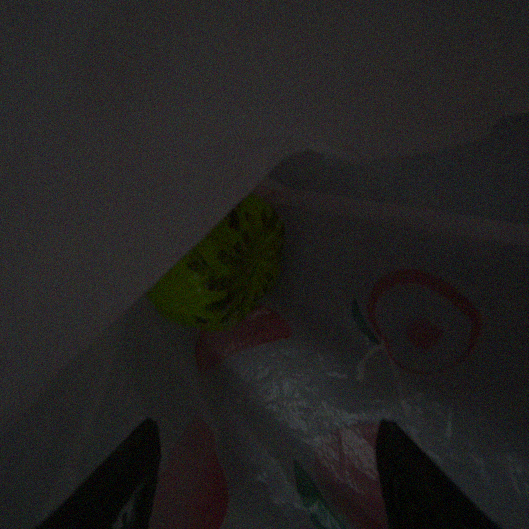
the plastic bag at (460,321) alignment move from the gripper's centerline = right by 9.2 centimeters, up by 0.1 centimeters
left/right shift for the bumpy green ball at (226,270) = left by 1.8 centimeters
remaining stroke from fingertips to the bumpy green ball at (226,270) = 5.4 centimeters
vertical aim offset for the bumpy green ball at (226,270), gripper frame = up by 2.6 centimeters
